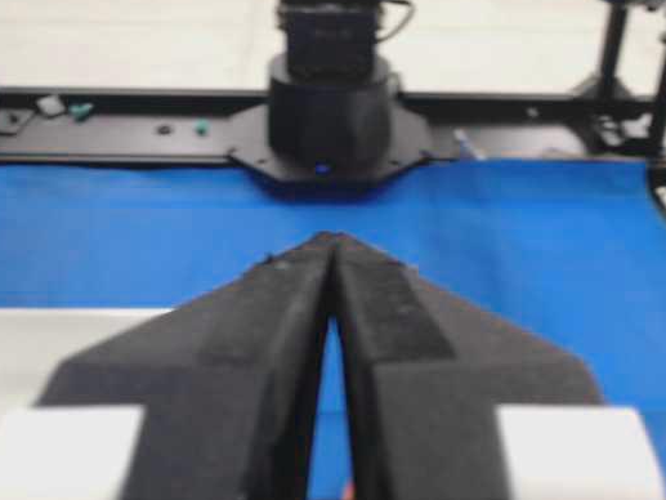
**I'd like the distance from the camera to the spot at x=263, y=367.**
9.0 cm

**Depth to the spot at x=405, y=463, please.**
7.7 cm

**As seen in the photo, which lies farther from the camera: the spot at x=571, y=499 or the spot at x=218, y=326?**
the spot at x=218, y=326

